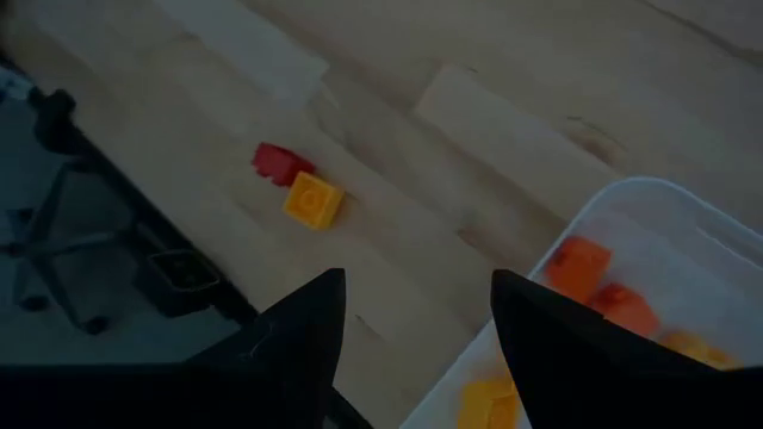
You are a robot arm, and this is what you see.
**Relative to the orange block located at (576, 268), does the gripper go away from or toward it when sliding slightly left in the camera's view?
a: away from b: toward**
a

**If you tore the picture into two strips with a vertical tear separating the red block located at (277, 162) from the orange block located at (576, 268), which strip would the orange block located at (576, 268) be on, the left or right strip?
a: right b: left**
a

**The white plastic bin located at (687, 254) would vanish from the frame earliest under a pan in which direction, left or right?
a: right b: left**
b

